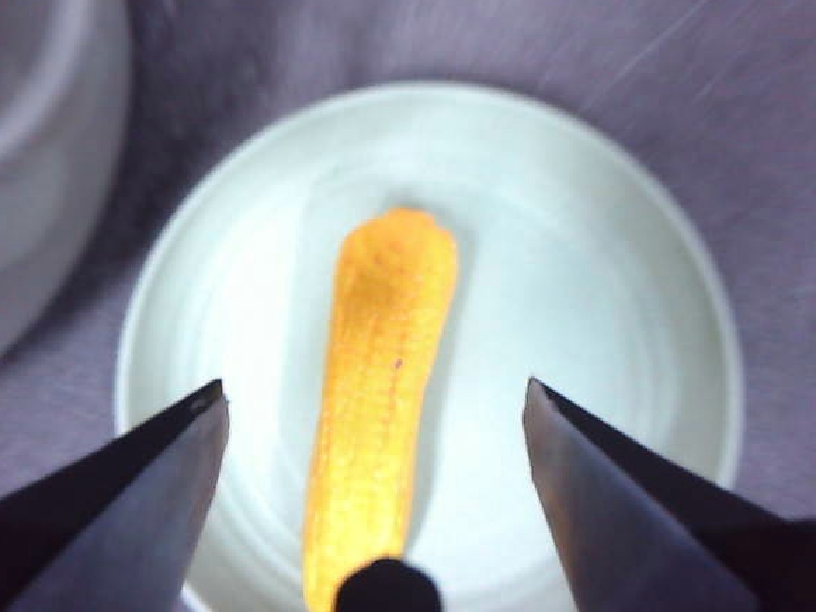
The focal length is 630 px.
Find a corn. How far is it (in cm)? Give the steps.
Position in the image: (381, 388)
Opposite edges: (320, 404), (419, 418)
Size in pixels = √((419 − 320)² + (418 − 404)²) = 100 px
Actual size ≈ 3.1 cm
Distance from the camera = focal length × actual size / size in pixels = 630 × 3.1 / 100 = 19.5 cm
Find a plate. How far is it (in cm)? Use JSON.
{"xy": [591, 249], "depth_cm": 22.9}
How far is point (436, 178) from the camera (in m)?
0.231
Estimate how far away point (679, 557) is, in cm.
7.9
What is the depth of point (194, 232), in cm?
21.2
